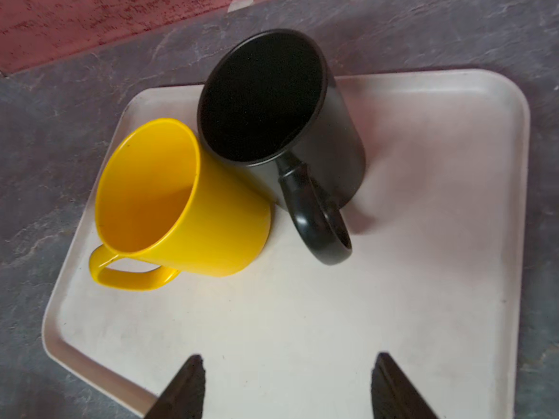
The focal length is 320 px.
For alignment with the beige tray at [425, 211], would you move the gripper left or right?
Right.
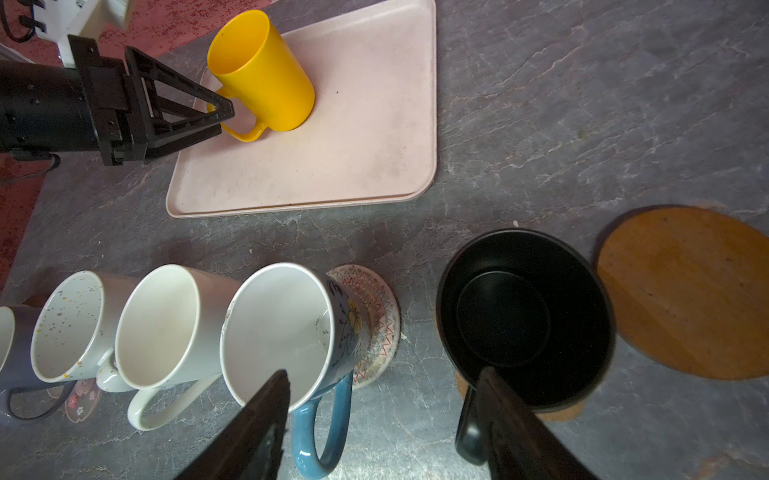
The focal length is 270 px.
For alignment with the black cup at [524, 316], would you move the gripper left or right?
Right.
